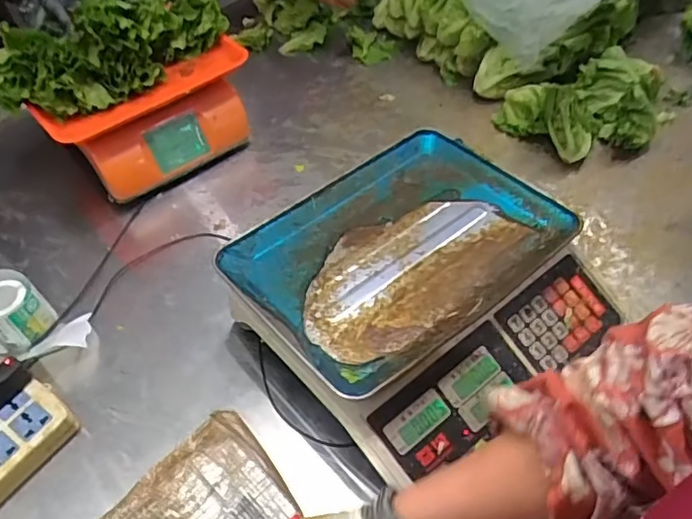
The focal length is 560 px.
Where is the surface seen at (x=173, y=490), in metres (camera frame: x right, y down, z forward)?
(-0.171, 0.229, 0.528)

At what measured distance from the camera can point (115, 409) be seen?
0.597 meters

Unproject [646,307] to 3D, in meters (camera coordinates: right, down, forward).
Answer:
(0.345, 0.058, 0.660)

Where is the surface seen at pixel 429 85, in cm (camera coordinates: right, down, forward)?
(13.8, -29.0, 99.3)

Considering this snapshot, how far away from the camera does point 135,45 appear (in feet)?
2.416

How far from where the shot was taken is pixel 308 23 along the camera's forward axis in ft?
3.494

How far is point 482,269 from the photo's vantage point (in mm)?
581

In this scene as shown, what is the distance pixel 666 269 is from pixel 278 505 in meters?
0.532

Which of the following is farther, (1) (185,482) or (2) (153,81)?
(2) (153,81)

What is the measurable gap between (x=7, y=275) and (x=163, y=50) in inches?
15.20

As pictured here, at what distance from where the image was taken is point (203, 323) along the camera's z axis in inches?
26.18

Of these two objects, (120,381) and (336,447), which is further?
(120,381)

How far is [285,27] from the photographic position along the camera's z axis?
3.572 ft

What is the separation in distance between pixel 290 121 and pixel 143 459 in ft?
1.932

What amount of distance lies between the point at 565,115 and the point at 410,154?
25.2 centimetres

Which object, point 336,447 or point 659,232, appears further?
point 659,232

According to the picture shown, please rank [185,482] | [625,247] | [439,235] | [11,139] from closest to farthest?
1. [185,482]
2. [439,235]
3. [625,247]
4. [11,139]

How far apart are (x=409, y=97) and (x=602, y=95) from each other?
290 mm

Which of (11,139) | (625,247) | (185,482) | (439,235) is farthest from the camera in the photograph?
(11,139)

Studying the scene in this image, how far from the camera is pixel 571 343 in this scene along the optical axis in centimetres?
57.9

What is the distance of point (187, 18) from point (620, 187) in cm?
64.1

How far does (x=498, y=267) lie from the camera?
581 mm

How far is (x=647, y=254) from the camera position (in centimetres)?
71.2
